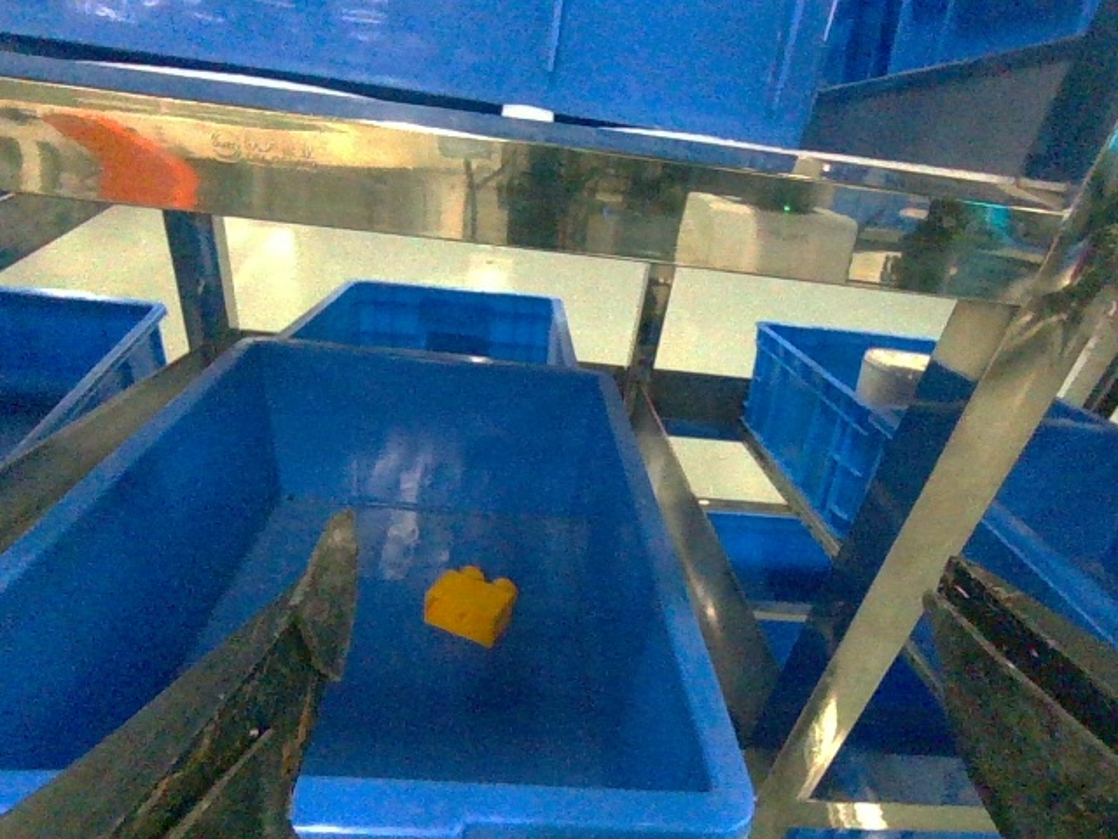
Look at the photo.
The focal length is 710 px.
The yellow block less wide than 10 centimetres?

Yes

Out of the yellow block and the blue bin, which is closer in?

The blue bin

